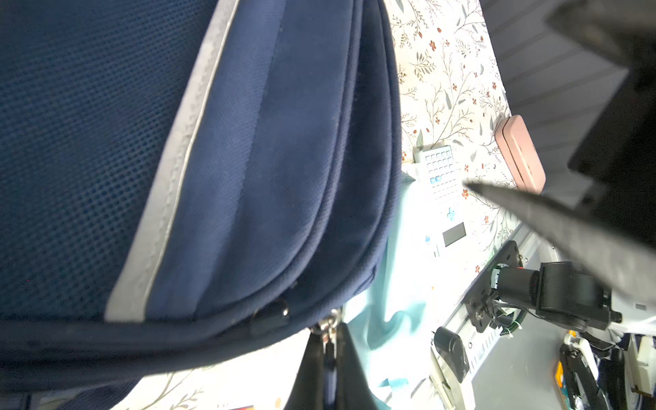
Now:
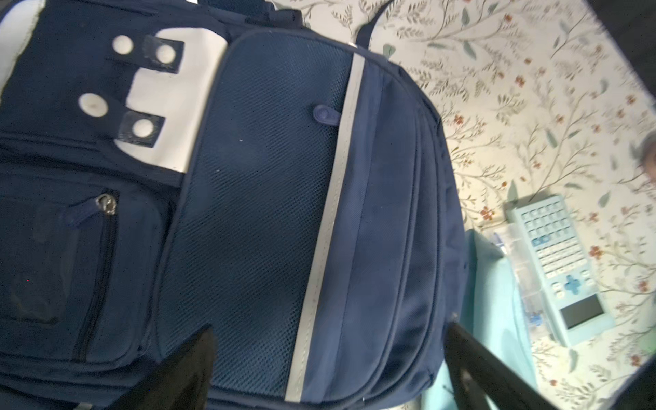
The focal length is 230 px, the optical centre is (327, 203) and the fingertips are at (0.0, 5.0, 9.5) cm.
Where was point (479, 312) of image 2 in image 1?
[394, 228]
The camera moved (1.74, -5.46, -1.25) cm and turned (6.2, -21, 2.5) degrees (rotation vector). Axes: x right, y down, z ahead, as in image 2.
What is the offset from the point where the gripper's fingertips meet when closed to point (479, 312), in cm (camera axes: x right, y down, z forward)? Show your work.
In image 1: (394, 228)
Lens distortion: small, but non-square pixels can throw off triangulation
Estimated depth ≈ 23.4 cm
Right of the camera ≈ 15.5 cm
Down from the camera ≈ 10.4 cm
Offset = (right, down, depth) − fingertips = (15.5, 10.4, 23.4) − (0.0, 5.0, 9.5) = (15.5, 5.4, 13.9) cm
Would closing now pinch that exact spot? no
